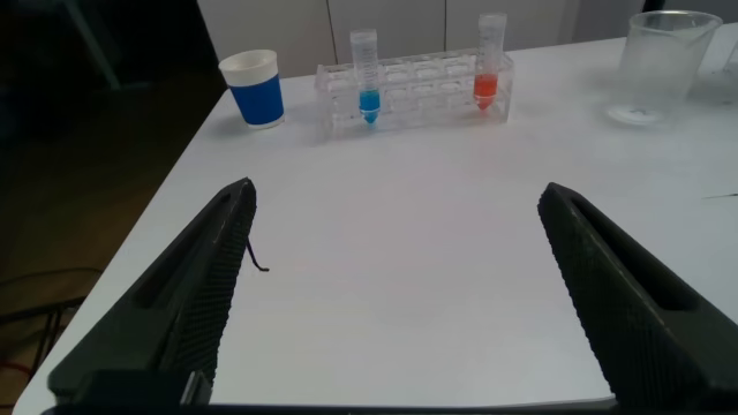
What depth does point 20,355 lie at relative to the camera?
1.169m

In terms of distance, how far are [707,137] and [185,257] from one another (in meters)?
0.527

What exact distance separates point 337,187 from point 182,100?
8.951 ft

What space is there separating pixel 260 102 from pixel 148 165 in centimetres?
190.0

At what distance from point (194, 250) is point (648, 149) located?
1.540 ft

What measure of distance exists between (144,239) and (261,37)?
1.050 meters

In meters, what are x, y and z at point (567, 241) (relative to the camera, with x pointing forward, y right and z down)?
(0.102, 0.056, 0.010)

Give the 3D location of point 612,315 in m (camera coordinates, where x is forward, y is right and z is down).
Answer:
(0.082, 0.056, 0.024)

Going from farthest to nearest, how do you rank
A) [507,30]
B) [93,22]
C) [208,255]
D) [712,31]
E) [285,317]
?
[93,22], [507,30], [712,31], [285,317], [208,255]

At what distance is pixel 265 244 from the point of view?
1.165ft

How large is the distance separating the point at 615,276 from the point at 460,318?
20.3cm

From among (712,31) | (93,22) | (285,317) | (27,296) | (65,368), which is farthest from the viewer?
(93,22)

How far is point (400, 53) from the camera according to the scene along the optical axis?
1.362m

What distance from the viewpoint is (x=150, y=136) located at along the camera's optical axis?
2335 mm

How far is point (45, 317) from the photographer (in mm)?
1268

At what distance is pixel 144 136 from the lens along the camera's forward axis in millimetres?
2343

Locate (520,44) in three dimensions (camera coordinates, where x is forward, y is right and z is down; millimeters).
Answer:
(1147, 492, -501)

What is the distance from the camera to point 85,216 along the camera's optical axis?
5.860ft

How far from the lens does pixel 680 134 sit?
0.408 m

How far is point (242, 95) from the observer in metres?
0.499

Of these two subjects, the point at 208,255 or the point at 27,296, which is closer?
the point at 208,255

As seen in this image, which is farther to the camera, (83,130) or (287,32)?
(83,130)

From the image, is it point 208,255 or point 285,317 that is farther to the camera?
point 285,317
